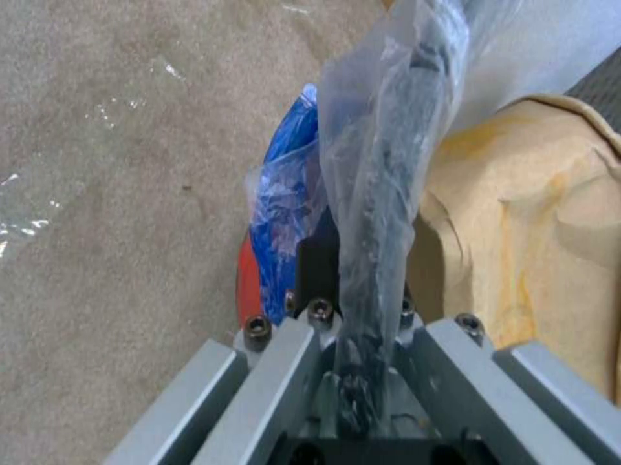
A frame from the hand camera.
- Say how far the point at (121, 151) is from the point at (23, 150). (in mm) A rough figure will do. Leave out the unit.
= 80
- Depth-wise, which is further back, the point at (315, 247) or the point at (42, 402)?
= point at (42, 402)
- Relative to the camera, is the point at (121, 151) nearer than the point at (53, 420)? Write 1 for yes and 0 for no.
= 0
